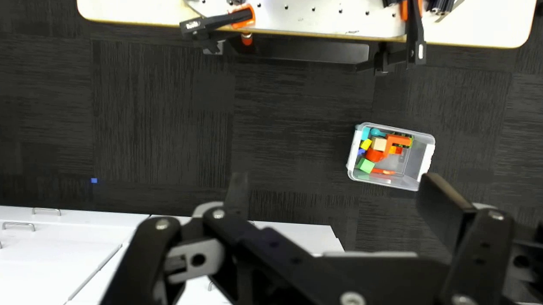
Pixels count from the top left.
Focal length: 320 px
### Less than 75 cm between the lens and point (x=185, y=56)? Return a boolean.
false

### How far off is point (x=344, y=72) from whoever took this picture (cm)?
Approximately 142.5 cm.

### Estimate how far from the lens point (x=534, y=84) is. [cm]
144.4 cm from the camera.

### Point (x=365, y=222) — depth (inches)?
It's about 61.0 in away.

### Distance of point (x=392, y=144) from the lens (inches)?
56.8 in or so.

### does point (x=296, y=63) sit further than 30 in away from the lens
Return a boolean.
true

